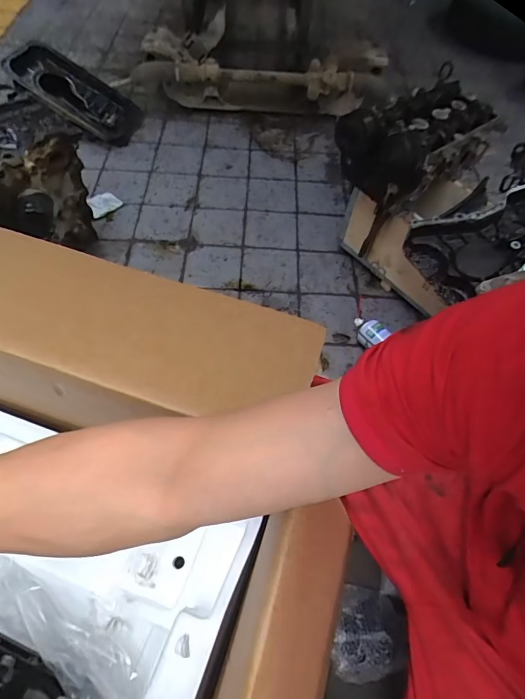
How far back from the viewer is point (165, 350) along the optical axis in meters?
0.462

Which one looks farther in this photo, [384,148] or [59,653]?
[384,148]

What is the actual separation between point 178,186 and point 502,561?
1.235 meters

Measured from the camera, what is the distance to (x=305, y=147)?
140.2 cm

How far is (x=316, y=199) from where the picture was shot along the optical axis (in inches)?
49.65

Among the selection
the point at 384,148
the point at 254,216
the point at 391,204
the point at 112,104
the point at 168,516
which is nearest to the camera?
the point at 168,516

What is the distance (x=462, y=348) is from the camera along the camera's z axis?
21.6 centimetres

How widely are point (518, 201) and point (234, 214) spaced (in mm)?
729

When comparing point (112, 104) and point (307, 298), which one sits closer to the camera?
point (307, 298)

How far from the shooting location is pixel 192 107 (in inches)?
58.65

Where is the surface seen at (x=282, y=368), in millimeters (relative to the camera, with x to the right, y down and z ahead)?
(23, 23, 485)

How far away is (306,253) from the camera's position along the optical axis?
3.796 feet

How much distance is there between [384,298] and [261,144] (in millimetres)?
748

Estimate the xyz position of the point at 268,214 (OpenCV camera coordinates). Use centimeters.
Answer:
(1.8, -40.5, 122.3)

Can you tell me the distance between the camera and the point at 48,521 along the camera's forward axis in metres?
0.295

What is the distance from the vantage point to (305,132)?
146.0 cm

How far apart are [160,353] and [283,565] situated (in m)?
0.247

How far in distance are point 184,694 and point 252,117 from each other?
1.583m

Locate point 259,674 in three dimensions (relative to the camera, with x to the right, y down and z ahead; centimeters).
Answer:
(-0.2, 23.8, 30.2)

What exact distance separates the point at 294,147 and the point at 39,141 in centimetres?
85.9

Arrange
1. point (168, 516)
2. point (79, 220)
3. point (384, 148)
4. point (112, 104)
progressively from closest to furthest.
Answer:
point (168, 516) → point (384, 148) → point (79, 220) → point (112, 104)

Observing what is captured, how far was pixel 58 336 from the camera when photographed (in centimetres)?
44.4

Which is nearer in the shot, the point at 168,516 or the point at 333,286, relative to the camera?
the point at 168,516
